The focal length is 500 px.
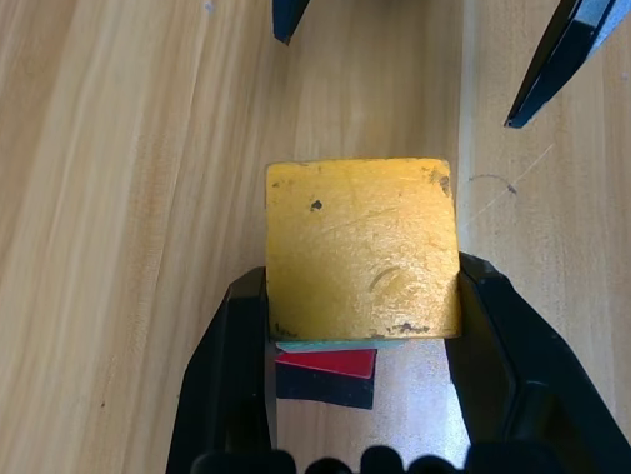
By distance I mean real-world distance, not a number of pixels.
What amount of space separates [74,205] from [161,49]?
0.097 m

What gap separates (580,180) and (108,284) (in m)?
0.230

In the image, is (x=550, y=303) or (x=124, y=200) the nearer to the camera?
(x=550, y=303)

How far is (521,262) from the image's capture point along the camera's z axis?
0.752 feet

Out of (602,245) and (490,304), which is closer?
(490,304)

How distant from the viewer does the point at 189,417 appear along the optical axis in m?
0.075

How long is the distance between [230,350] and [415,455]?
6.04 inches

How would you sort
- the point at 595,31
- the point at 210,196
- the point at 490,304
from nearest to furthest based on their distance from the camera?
the point at 490,304, the point at 595,31, the point at 210,196

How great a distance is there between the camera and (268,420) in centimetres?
7.9

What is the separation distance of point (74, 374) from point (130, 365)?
1.08 inches

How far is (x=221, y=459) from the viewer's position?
0.201 ft

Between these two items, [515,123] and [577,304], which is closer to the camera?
[515,123]

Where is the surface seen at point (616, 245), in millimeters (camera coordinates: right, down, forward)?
(136, 4, 229)

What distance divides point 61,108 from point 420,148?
0.191m

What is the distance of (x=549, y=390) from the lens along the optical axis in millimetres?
75

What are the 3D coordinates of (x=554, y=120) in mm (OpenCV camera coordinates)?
(116, -56, 247)

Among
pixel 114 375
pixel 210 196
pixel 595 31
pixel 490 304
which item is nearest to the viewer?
pixel 490 304

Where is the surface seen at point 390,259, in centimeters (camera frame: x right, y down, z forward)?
(1.5, 0.5, 10.0)

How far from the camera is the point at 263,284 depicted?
105mm

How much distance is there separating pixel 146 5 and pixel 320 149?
133 mm

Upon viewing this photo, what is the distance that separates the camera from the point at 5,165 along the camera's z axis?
25.3cm

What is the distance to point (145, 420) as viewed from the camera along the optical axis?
0.706 feet

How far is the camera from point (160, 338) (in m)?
0.225
